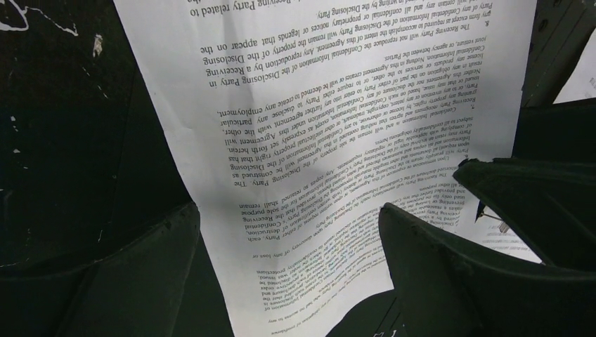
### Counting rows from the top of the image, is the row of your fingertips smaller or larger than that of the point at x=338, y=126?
larger

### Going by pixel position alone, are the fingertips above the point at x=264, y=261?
yes

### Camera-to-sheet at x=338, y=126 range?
6.4 inches

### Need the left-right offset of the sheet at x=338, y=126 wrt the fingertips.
right: 1.1 inches

